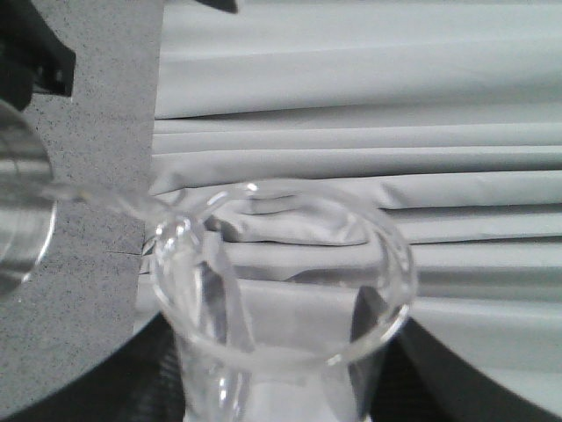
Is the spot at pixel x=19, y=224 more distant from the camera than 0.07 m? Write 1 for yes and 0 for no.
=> 1
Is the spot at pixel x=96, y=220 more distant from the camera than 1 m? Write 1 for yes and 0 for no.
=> 0
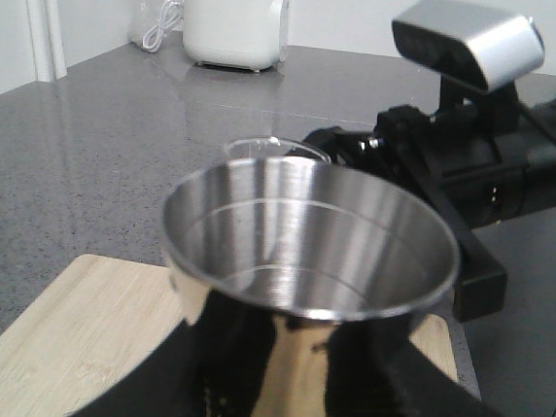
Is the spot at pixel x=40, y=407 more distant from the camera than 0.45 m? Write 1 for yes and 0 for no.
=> 0
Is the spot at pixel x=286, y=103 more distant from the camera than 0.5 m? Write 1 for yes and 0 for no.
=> 1
